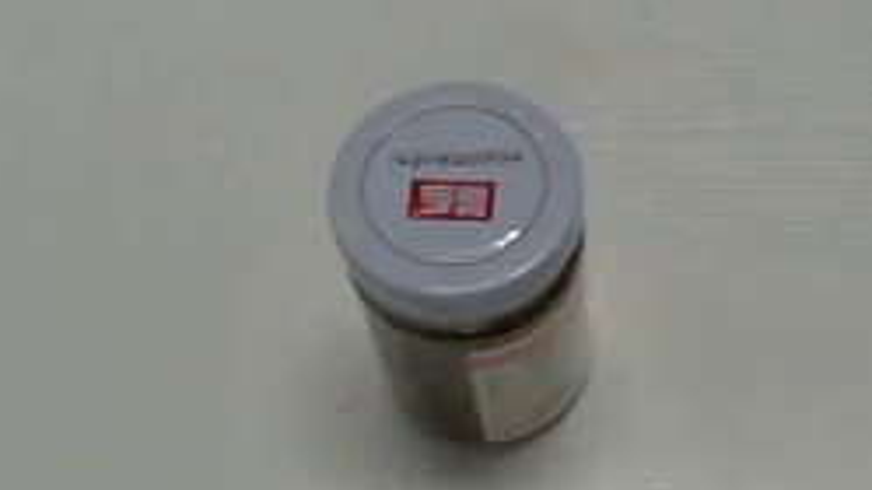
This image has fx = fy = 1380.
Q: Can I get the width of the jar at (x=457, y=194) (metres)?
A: Width-wise, the jar at (x=457, y=194) comes in at 0.055 metres.
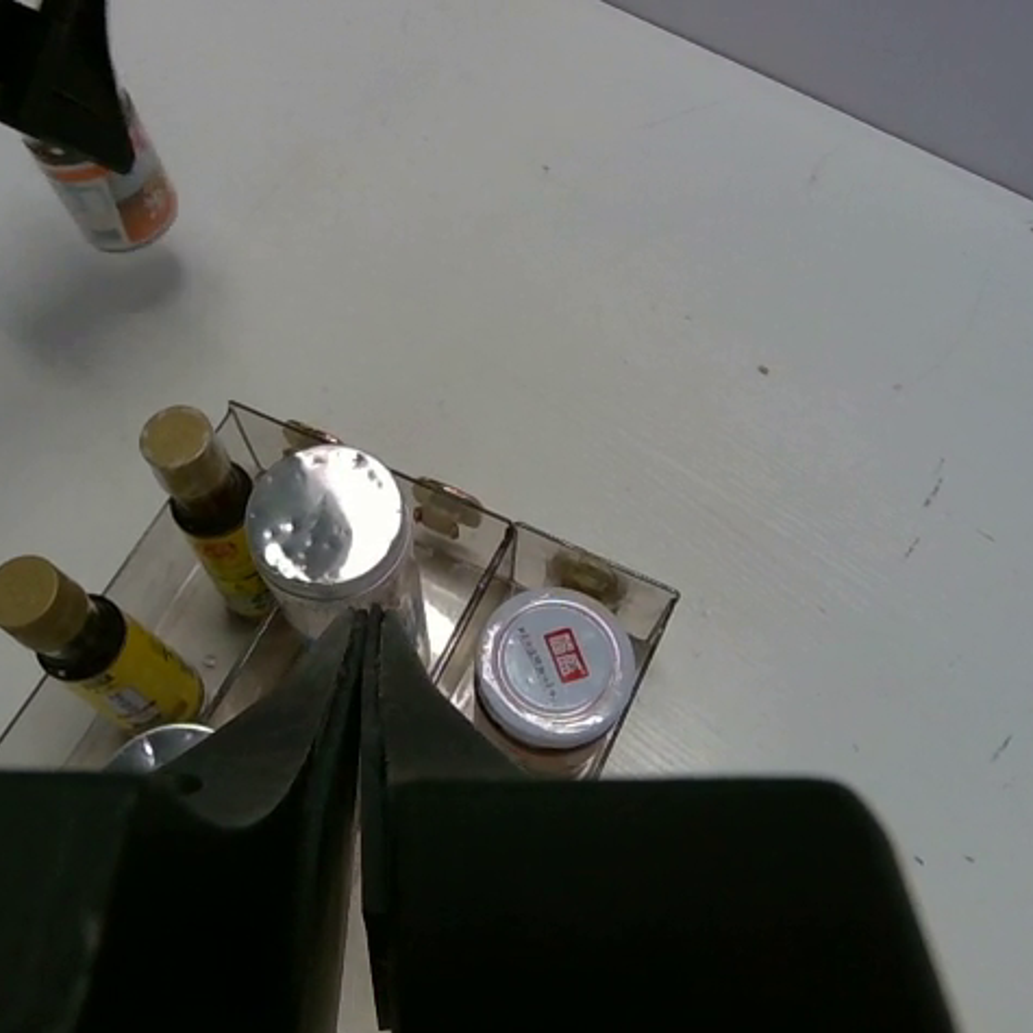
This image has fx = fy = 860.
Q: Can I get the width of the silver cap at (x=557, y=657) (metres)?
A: Width-wise, the silver cap at (x=557, y=657) comes in at 0.060 metres.
